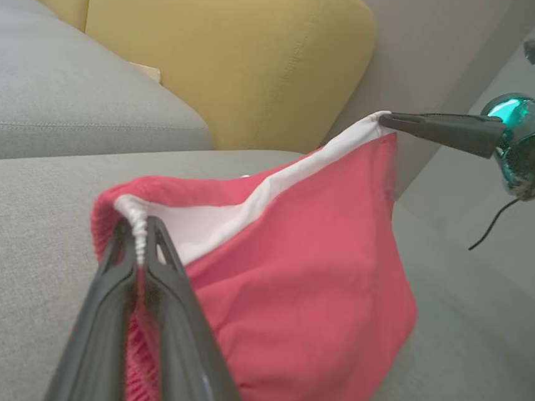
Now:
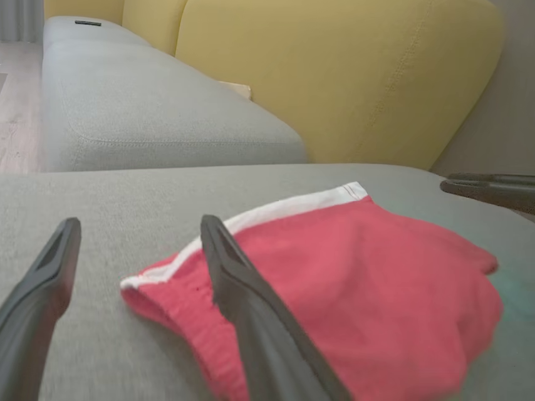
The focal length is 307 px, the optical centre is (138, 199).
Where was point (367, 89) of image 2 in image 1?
[264, 79]
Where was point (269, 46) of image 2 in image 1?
[178, 29]
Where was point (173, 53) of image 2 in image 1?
[83, 28]
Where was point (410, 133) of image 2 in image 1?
[298, 121]
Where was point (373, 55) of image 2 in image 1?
[270, 46]
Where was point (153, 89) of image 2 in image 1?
[58, 66]
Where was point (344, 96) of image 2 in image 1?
[244, 84]
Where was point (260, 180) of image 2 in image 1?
[168, 169]
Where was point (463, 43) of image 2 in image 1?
[343, 40]
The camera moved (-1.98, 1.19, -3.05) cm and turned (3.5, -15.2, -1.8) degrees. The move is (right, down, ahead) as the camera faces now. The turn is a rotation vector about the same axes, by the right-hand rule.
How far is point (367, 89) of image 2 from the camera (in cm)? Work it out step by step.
In image 1: (264, 79)
Lens distortion: too large to triangulate
Estimated depth ≈ 61.3 cm
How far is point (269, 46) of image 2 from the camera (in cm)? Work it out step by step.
In image 1: (178, 29)
Lens distortion: small
With the camera's turn undone = (178, 29) rotated by (-3.5, 15.2, 1.8) degrees = (269, 44)
Shift in y = 44 - 46 = -2 px, too small to triangulate
Estimated depth ≈ 87.9 cm
